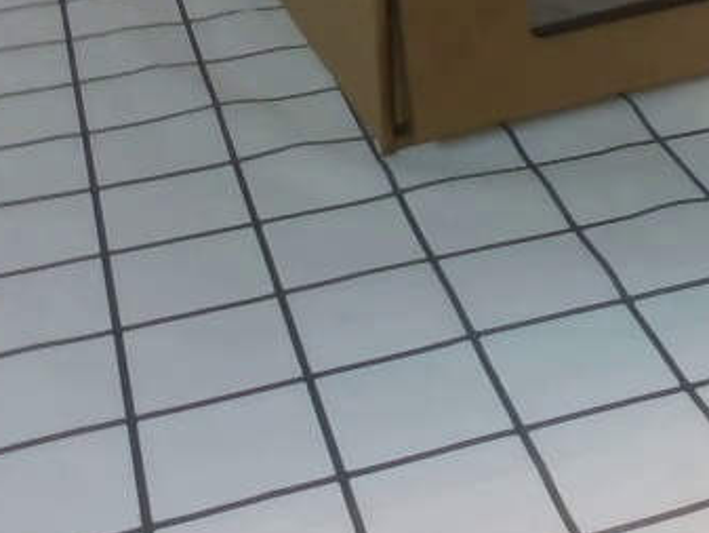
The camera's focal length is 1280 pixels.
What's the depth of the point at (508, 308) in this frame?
about 37.3 centimetres
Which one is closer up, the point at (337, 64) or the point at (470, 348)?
the point at (470, 348)
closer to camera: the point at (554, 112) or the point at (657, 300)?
the point at (657, 300)
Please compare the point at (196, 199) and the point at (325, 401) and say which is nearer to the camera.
the point at (325, 401)
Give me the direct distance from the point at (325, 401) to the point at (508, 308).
about 6.2 centimetres
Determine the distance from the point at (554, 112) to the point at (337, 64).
about 8.3 centimetres
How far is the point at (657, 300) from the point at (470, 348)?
about 5.8 centimetres
